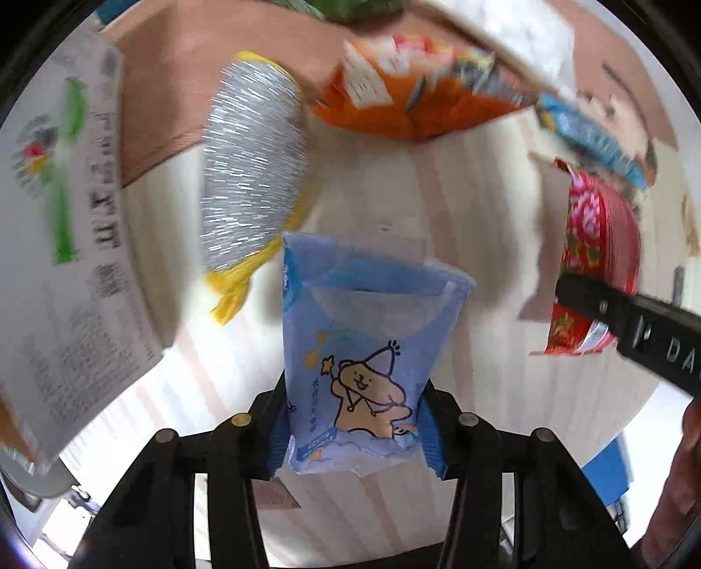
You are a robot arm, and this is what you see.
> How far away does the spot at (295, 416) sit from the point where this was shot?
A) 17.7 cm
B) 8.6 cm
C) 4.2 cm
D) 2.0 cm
B
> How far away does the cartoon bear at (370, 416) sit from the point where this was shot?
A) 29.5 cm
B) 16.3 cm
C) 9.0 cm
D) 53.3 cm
C
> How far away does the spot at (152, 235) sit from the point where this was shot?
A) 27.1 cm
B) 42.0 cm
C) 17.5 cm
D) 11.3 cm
D
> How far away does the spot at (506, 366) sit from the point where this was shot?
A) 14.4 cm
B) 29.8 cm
A
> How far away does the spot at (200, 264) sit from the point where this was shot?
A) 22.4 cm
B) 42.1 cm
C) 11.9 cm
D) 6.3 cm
C
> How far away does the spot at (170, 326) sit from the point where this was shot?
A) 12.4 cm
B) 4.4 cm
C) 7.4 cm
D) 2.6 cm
A
